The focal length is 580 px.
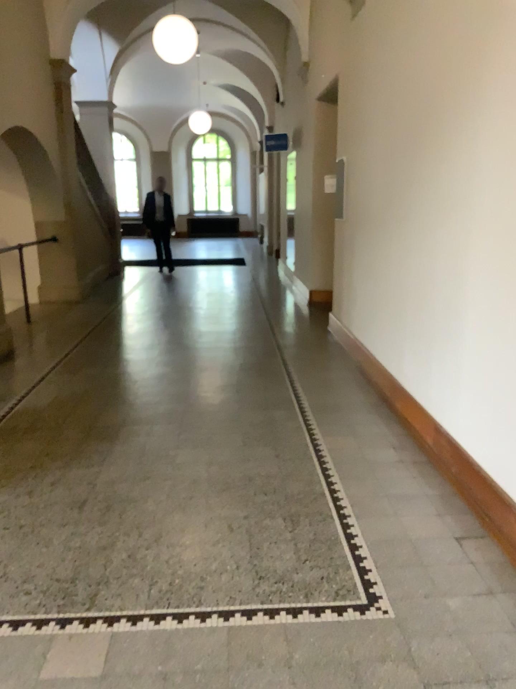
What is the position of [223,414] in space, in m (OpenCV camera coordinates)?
(-0.23, 0.53, 3.99)

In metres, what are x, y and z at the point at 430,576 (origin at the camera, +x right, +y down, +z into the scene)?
(0.68, 0.93, 2.26)

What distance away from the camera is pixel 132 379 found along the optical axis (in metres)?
4.77

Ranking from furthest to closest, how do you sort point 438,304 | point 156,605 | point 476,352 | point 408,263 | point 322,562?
point 408,263 → point 438,304 → point 476,352 → point 322,562 → point 156,605

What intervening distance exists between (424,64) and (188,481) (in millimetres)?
2609

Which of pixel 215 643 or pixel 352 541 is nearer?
pixel 215 643

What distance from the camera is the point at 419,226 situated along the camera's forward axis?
131 inches

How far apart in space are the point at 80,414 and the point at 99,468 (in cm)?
89

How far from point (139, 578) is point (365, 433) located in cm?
182

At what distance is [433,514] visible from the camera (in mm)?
2693

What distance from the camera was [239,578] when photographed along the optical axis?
7.42ft

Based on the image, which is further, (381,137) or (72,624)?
(381,137)

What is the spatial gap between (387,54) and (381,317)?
179cm

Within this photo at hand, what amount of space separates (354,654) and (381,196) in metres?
3.09

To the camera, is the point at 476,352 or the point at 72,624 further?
the point at 476,352

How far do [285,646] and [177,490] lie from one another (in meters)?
1.18

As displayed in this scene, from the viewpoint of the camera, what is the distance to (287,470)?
10.4ft

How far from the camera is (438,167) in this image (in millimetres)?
3041

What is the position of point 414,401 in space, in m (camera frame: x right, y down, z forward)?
(0.97, 0.39, 3.56)

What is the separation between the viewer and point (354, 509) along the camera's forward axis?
2.76 m

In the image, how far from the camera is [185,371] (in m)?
4.98

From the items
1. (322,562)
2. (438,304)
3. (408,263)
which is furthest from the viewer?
(408,263)

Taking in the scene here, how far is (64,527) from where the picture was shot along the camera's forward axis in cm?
262
